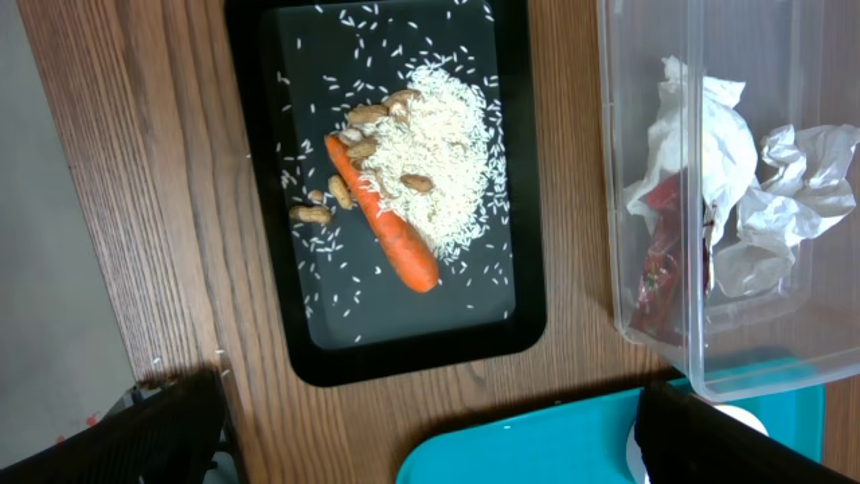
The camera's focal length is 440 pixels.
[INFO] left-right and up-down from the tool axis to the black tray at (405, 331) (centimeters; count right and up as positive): -2, -14
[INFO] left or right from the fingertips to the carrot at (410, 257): left
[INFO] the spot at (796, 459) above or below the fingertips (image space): below
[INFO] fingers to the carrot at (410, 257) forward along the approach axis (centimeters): 20
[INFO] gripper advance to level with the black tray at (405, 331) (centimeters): 21
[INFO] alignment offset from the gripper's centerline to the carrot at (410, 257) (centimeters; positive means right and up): -2, -7
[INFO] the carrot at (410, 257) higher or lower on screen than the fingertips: higher
